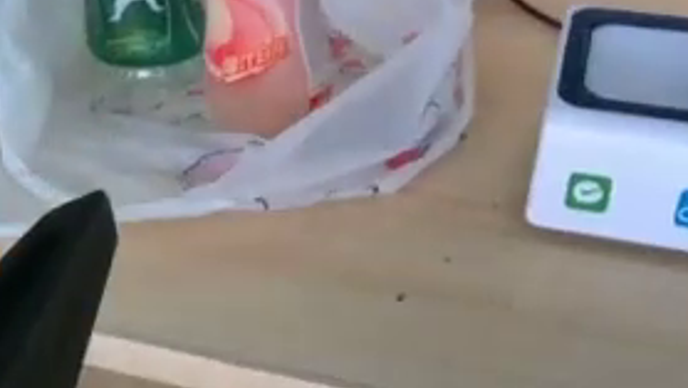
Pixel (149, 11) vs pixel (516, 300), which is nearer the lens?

It looks like pixel (516, 300) is nearer.

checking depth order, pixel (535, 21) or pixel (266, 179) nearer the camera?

The closer one is pixel (266, 179).

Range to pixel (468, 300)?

About 35 centimeters from the camera.

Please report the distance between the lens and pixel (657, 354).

It's 33 centimeters away.

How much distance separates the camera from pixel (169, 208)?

Roughly 36 centimeters.

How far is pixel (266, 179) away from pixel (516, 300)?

About 12 centimeters.

